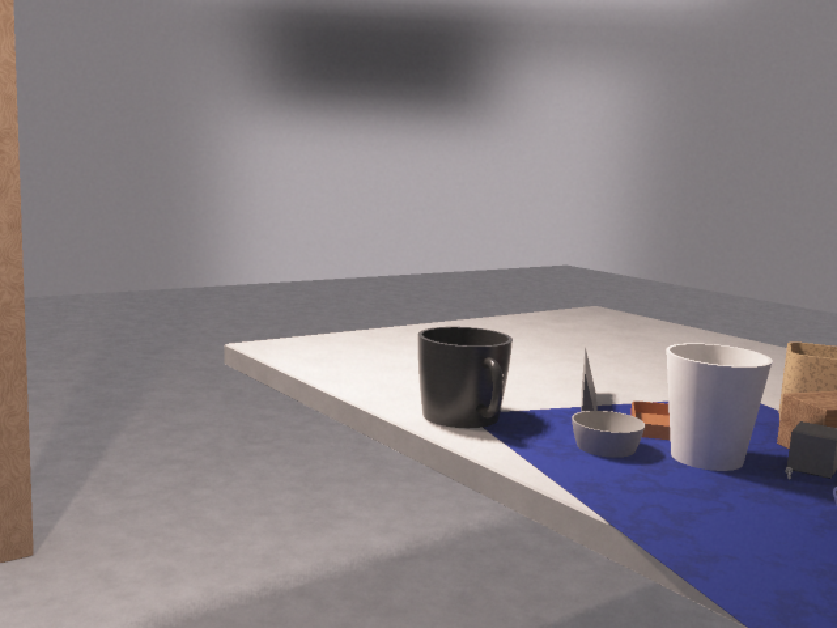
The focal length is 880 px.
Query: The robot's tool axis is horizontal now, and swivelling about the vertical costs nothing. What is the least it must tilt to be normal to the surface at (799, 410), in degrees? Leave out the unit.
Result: 0
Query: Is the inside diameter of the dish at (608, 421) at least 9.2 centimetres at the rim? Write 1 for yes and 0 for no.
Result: 0
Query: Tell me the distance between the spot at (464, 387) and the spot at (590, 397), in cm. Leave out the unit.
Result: 13.3
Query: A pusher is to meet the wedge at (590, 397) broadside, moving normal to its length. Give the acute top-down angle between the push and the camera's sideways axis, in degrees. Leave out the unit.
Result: 10
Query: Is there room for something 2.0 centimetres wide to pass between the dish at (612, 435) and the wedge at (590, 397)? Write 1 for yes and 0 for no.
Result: 1
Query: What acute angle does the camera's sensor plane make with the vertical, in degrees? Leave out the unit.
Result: 11
